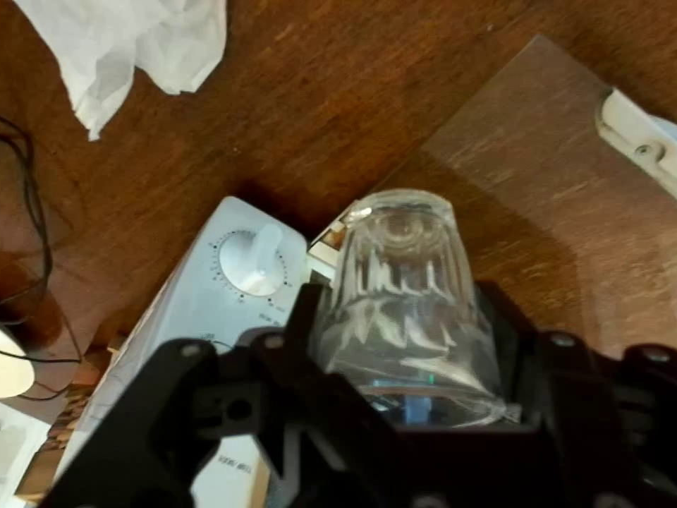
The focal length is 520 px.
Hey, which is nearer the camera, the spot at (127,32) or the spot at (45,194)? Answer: the spot at (127,32)
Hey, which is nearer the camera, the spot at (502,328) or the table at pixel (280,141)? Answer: the spot at (502,328)
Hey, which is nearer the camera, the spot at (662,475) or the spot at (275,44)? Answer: the spot at (662,475)
